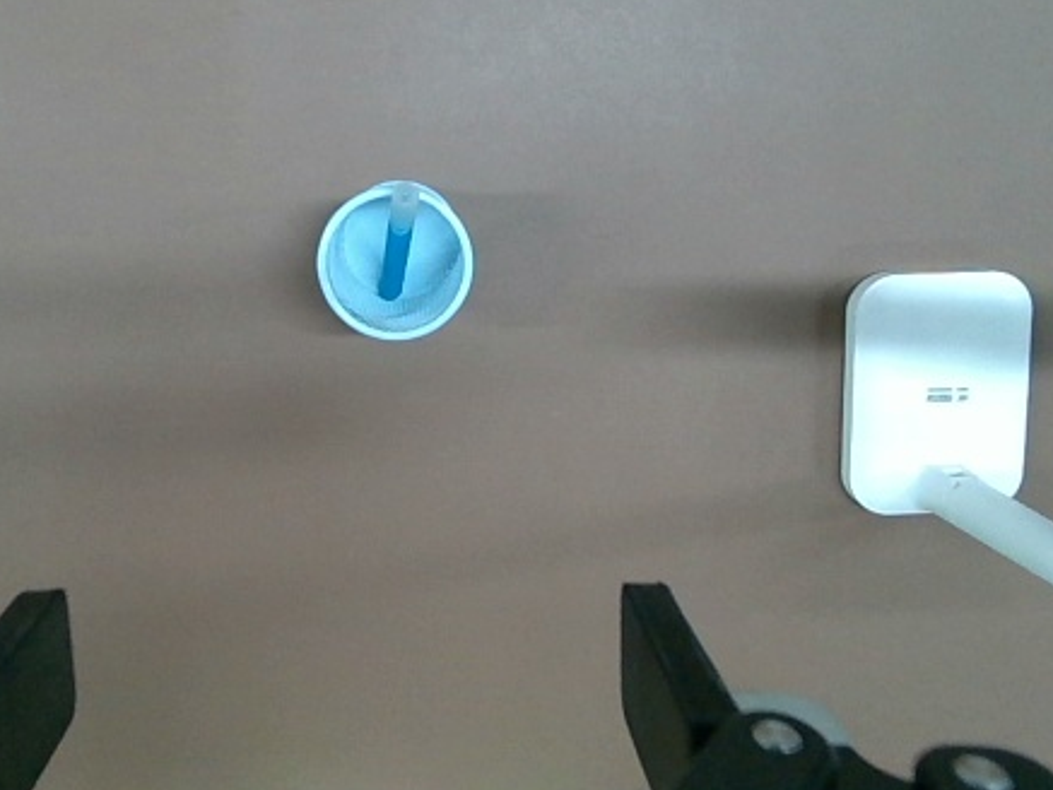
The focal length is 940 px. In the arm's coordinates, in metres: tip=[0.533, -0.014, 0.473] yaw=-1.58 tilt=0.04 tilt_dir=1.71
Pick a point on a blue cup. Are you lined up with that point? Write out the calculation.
Blue cup: pixel (396, 263)
Where the gripper would land: (411, 266)
Offset right in the picture ≈ -0.009 m
Offset up in the picture ≈ 0.004 m
Picture right, in the arm's axes = (cos(yaw), sin(yaw)) = (cos(-1.58), sin(-1.58)) = (-0.009, -1.000)
Picture up, in the arm's axes = (-sin(yaw), cos(yaw)) = (1.000, -0.009)
Move = offset right × picture right + offset up × picture up = -0.009 × (-0.009, -1.000) + 0.004 × (1.000, -0.009) = (0.004, 0.009) m
New position = tip + move = (0.533, -0.014) + (0.004, 0.009) = (0.537, -0.005) m
Distance to move = √(0.004² + 0.009²) = 0.010 m
Lined up (within 0.02 m)? 0.010 < 0.02, so yes
